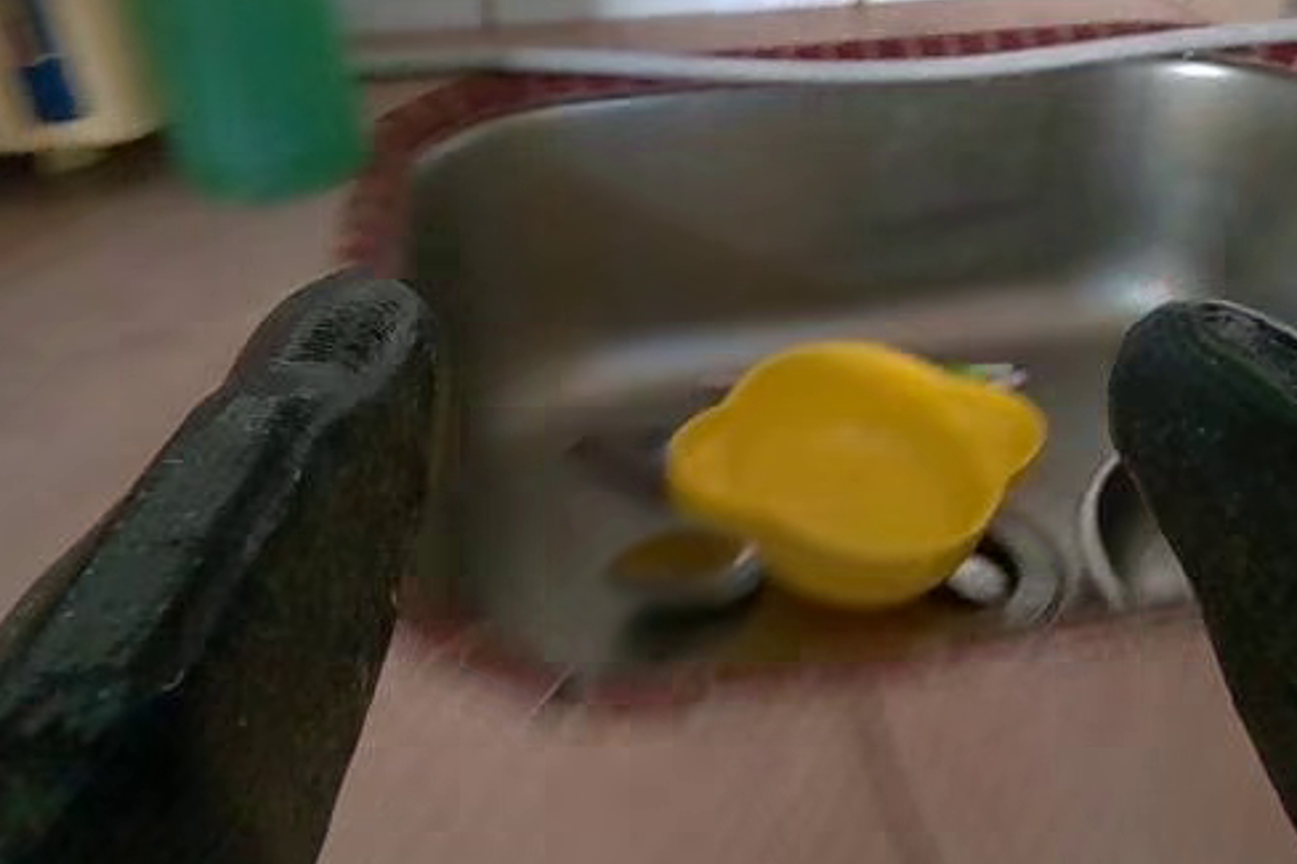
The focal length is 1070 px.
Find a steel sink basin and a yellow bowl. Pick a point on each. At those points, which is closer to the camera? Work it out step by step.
Steel sink basin: pixel (1255, 192), depth ≈ 48.8 cm
Yellow bowl: pixel (865, 463), depth ≈ 41.6 cm
Compare the depths: 41.6 < 48.8
Answer: yellow bowl
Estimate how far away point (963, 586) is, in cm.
41.0
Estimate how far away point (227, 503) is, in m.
0.064
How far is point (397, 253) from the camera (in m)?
0.331
